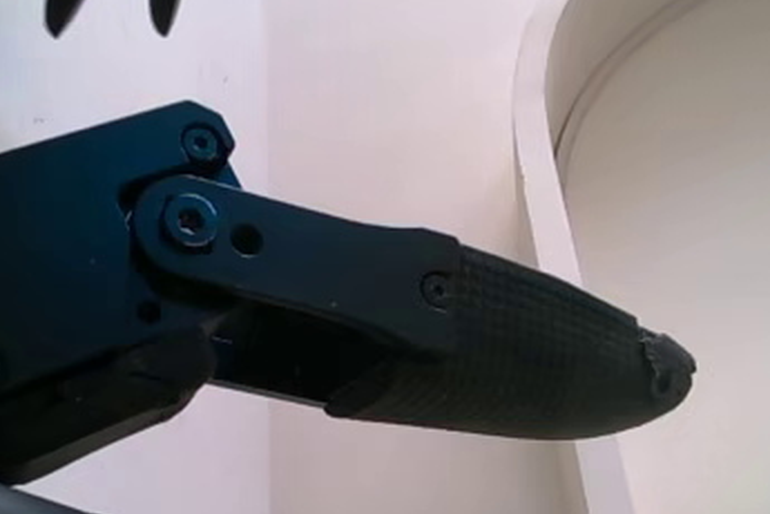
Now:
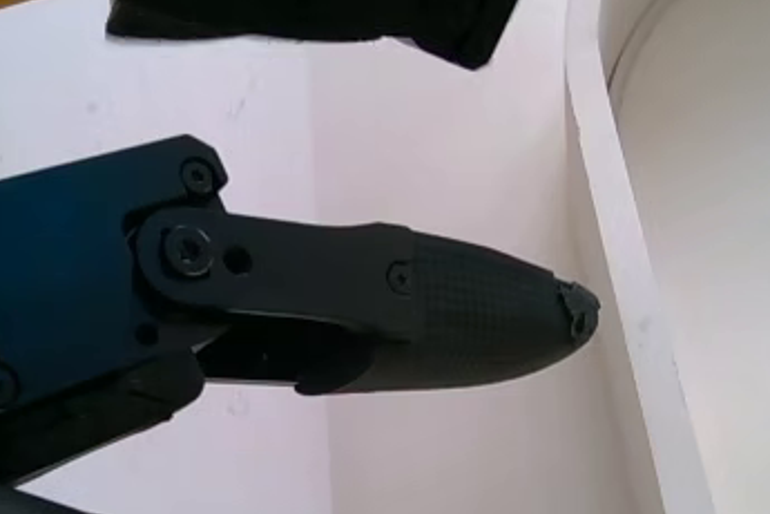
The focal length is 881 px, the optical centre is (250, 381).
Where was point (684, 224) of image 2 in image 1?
[625, 273]
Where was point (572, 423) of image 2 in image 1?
[512, 459]
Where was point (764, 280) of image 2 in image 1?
[700, 328]
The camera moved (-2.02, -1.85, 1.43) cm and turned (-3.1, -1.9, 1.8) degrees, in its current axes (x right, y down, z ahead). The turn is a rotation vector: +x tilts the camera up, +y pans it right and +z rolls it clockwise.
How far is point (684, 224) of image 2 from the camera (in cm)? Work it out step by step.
Same point in image 1: (625, 273)
Lens distortion: small
Without the rotation = (625, 273) rotated by (3.1, 1.9, -1.8) degrees = (659, 210)
Parallax in x = 659 − 684 = -25 px
Pixels from centre = 659 − 250 = 409 px
Depth = (focal length × move right − pixels from centre × move ahead) / parallax = (881 × (-2.02) − 409 × 1.43) / (-25) = (-1779.62 − 584.87) / (-25) = -2364.49 / (-25) = 94.6 cm
